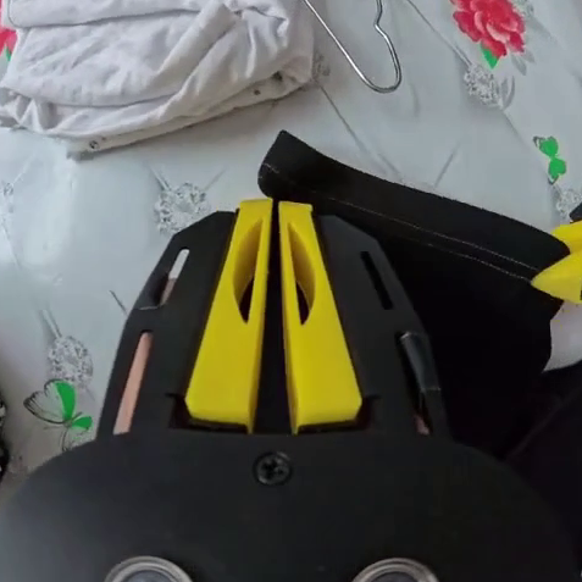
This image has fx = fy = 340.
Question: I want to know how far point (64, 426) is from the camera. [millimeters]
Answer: ~175 millimeters

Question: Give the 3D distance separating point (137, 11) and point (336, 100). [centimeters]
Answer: ~12.4 centimeters

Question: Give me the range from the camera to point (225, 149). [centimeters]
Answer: ~16.8 centimeters

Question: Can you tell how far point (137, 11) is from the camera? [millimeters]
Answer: ~129 millimeters

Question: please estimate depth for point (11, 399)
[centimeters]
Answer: ~17.2 centimeters

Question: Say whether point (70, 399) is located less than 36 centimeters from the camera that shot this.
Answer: yes

